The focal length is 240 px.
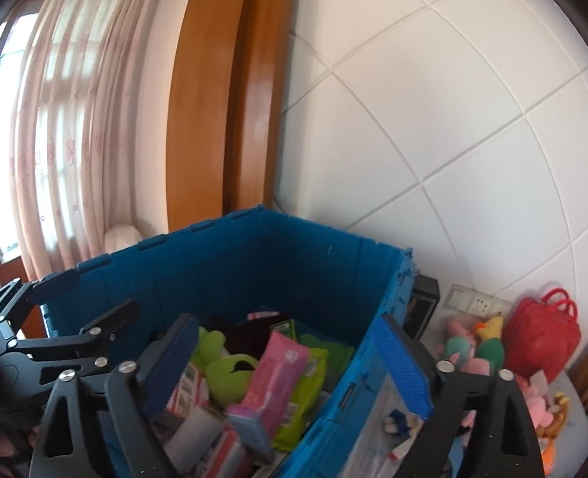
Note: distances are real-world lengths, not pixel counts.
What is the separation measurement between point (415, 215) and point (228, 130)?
58.7cm

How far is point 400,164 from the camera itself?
593 millimetres

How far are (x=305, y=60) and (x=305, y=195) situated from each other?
0.447 metres

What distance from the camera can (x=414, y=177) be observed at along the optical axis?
586 millimetres

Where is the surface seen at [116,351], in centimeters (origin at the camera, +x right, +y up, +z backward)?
(-31.5, -19.7, -30.7)

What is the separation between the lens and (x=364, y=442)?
32.7 cm

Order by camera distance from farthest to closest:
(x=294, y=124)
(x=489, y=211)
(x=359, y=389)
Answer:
(x=294, y=124), (x=489, y=211), (x=359, y=389)

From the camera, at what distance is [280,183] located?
76.9cm

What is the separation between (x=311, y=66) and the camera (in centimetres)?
60.2

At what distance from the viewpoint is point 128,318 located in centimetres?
12.3

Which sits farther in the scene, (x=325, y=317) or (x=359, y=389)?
(x=325, y=317)

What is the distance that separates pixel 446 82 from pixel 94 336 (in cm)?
79.8

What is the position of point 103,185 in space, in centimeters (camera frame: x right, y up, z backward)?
(-103.0, 30.4, -97.9)

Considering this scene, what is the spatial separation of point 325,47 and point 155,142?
94.2 cm

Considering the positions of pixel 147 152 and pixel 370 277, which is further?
pixel 147 152

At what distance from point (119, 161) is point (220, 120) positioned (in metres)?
0.874

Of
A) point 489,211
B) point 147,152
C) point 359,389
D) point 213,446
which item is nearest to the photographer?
point 359,389

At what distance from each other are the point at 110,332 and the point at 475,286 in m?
0.818

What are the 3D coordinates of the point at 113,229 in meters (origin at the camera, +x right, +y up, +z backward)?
(-0.982, 0.062, -1.046)

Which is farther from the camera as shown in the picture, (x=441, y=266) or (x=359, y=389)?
(x=441, y=266)

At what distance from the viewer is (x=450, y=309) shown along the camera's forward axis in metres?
0.618

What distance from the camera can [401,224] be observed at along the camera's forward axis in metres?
0.640

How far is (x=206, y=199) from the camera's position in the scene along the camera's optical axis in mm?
727
